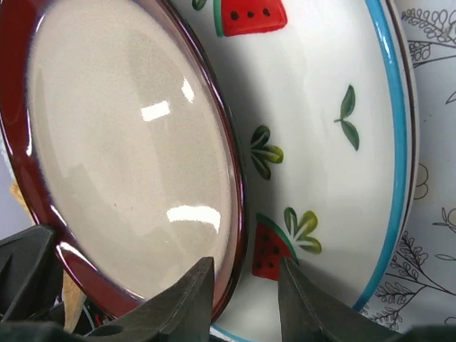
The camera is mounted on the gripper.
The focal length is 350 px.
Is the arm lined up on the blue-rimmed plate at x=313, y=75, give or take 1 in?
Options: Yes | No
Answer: No
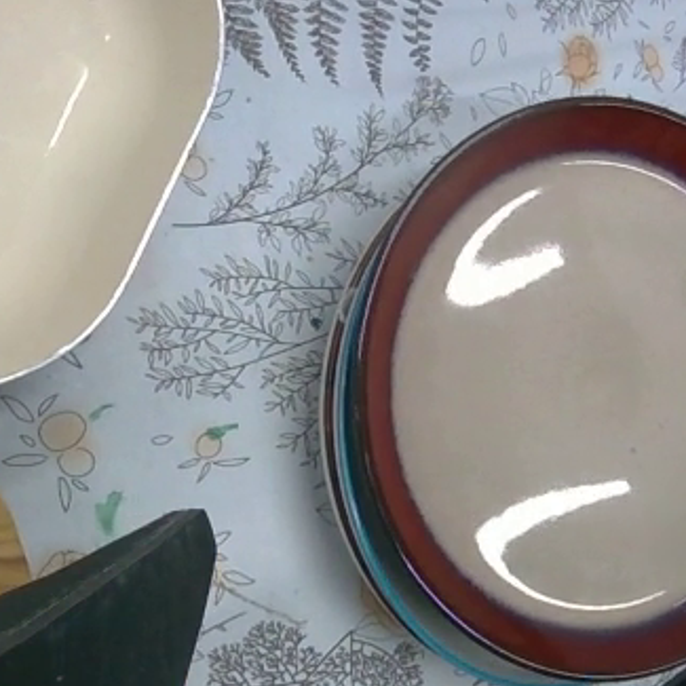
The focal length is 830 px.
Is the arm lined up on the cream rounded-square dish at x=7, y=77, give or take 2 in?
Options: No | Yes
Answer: No
